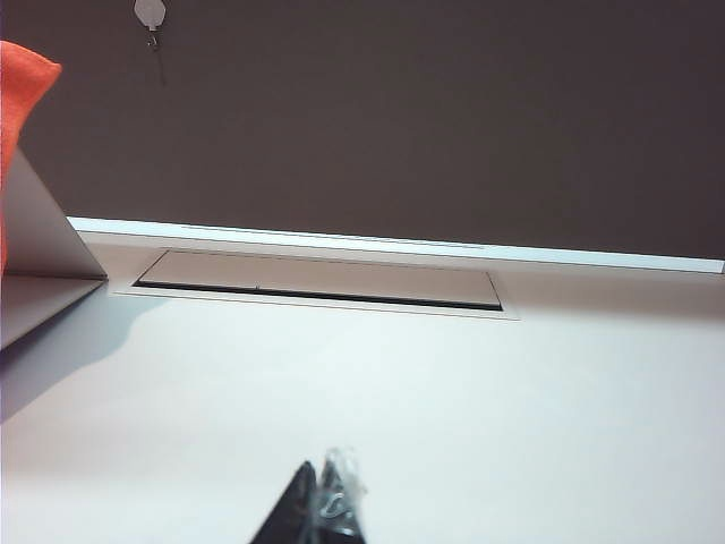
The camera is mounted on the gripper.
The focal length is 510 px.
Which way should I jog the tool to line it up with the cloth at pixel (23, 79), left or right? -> left
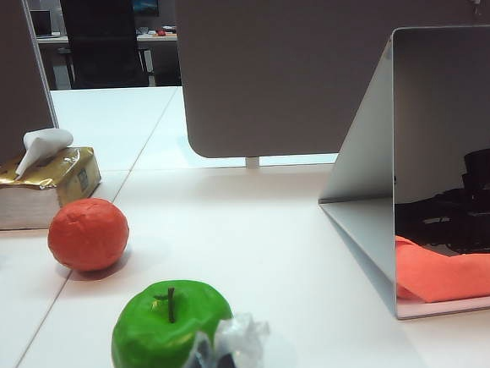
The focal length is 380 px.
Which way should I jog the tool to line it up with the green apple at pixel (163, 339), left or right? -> left
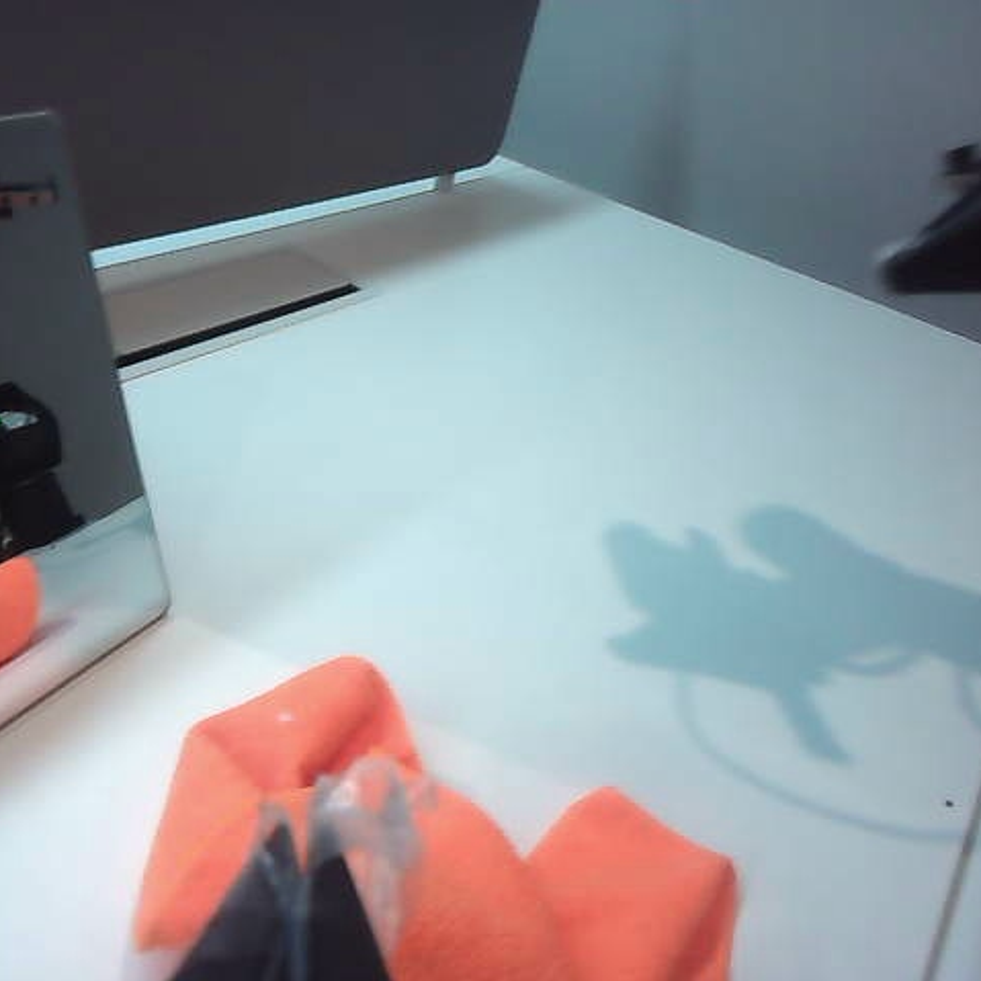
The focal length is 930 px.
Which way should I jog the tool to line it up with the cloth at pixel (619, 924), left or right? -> right
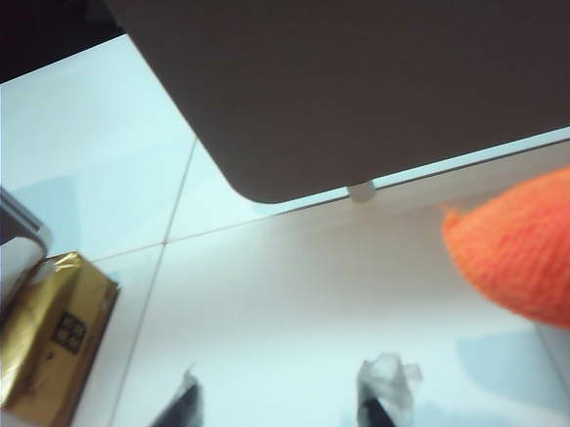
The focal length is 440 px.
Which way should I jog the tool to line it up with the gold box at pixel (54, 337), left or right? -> left
